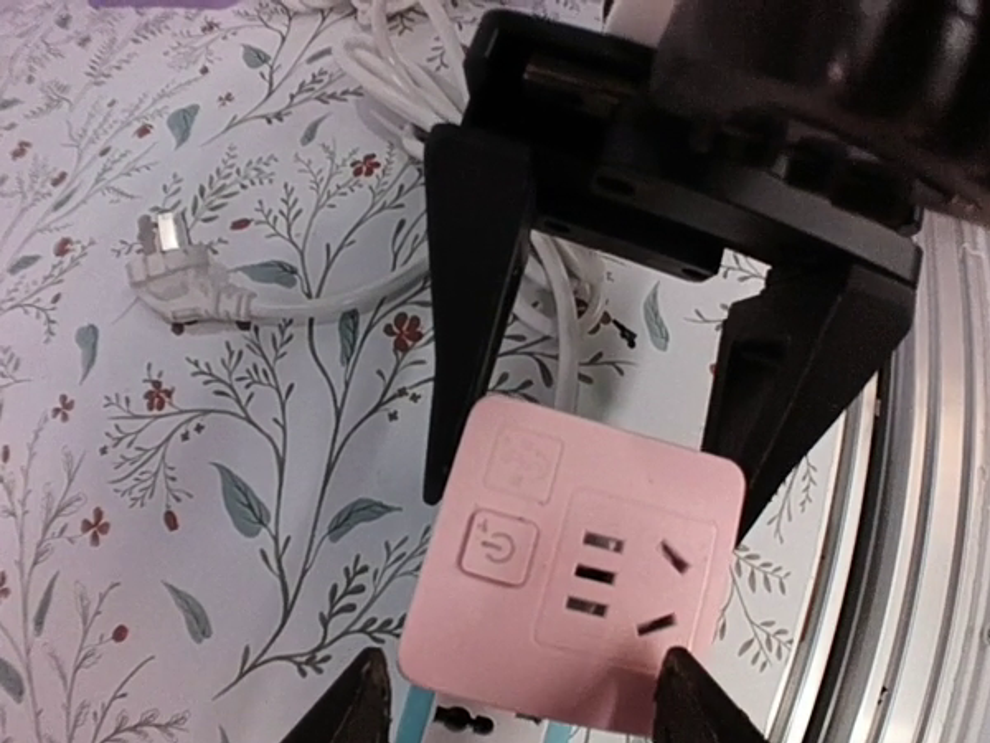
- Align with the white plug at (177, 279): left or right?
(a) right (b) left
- (b) left
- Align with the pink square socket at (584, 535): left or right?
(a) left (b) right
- (b) right
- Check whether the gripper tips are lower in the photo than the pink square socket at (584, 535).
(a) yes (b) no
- (a) yes
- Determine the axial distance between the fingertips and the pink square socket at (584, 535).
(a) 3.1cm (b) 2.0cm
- (b) 2.0cm
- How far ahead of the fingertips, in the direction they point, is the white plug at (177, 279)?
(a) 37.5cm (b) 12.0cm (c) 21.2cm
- (b) 12.0cm
